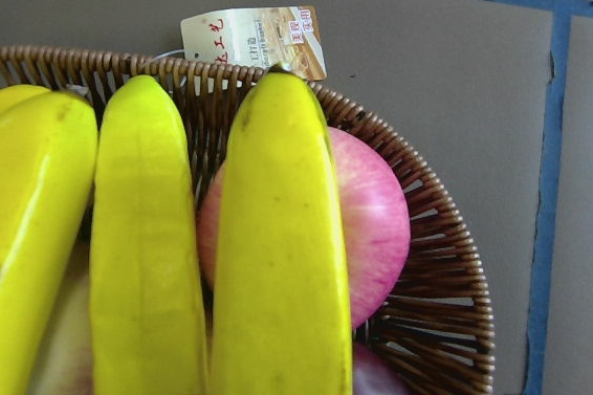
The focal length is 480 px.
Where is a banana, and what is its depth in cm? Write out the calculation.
Pixel: (283, 329)
Edge pixels: (219, 232), (341, 232)
Size in pixels = 341 - 219 = 122 px
Physical size ≈ 3.5 cm
Depth = focal length · physical size / size in pixels = 480 · 3.5 / 122 = 13.8 cm
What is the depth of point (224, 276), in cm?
13.4
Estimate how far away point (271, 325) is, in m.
0.13
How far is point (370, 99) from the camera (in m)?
0.26
